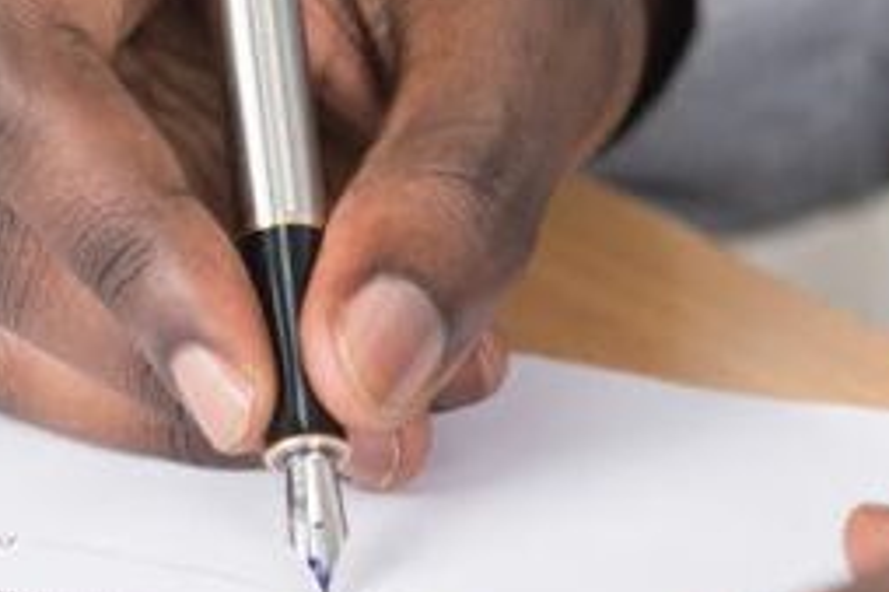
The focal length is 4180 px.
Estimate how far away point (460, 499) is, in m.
0.523
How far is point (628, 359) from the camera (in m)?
0.560
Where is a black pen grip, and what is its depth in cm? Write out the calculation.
Position in the image: (281, 313)
Endpoints: (278, 225), (302, 436)
Apparent size = sqrt((302 - 278)**2 + (436 - 225)**2) = 212 px
True size ~ 2.6 cm
Depth = focal length * true size / apparent size = 4180 * 2.6 / 212 = 51.3 cm
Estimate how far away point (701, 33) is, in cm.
66.8
